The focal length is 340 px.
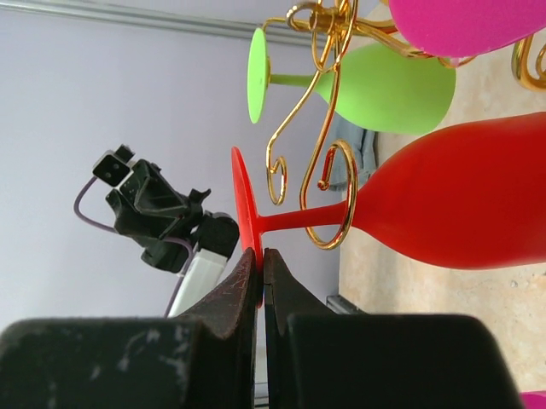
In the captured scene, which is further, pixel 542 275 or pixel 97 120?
pixel 97 120

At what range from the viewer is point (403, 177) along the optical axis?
5.48 inches

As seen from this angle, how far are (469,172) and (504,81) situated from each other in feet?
1.346

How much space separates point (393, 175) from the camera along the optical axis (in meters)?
0.144

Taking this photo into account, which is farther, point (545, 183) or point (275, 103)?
point (275, 103)

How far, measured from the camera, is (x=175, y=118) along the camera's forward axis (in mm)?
856

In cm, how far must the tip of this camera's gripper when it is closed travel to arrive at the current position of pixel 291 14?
13.1

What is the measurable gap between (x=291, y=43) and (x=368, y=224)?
88.2cm

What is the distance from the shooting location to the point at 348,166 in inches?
5.30

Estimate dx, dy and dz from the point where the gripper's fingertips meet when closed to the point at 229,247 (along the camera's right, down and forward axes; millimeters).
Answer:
(-71, 49, 423)

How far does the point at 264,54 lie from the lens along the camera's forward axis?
0.834 feet

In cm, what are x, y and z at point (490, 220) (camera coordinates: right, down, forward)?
(8.0, 0.5, 12.2)

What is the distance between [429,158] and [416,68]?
18.0 centimetres

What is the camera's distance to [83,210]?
2.688ft

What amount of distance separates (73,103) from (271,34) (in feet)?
1.735

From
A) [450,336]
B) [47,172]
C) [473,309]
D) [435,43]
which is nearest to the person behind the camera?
[450,336]

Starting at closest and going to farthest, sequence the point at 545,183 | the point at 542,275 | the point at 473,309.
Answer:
the point at 545,183 → the point at 542,275 → the point at 473,309

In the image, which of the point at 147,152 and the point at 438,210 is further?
the point at 147,152

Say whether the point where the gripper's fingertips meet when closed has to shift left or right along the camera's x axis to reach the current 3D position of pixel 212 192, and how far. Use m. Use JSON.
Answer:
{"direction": "left", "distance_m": 0.158}

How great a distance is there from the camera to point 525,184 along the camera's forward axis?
0.389 feet

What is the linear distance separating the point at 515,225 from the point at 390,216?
4.4cm

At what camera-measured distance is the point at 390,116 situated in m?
0.291

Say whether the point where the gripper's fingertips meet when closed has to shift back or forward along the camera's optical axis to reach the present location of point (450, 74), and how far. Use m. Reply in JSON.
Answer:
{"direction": "forward", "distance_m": 0.134}

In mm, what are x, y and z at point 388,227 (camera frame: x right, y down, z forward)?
(49, 9, 142)

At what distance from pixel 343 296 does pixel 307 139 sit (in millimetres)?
445

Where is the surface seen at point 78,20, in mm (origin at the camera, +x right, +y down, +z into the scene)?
(-467, -449, 791)

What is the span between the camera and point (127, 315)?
861 millimetres
